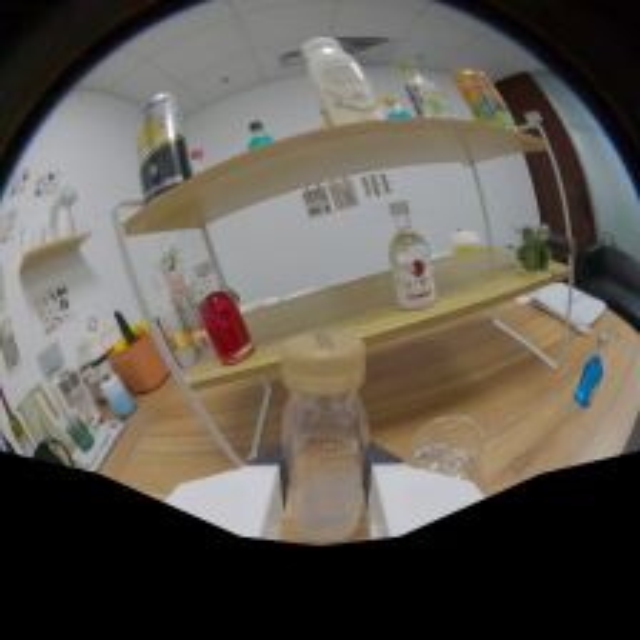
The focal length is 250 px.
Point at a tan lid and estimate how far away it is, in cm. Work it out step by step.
Pixel: (324, 364)
Edges: (284, 362), (364, 362)
Size in pixels = 364 − 284 = 80 px
True size ≈ 3.0 cm
Depth = focal length × true size / size in pixels = 250 × 3.0 / 80 = 9.4 cm
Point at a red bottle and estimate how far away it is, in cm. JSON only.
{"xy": [221, 315], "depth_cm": 21.3}
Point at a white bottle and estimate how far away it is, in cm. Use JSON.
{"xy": [410, 255], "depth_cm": 19.6}
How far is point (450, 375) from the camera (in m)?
0.342
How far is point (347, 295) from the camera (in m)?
0.319
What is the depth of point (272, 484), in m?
0.080
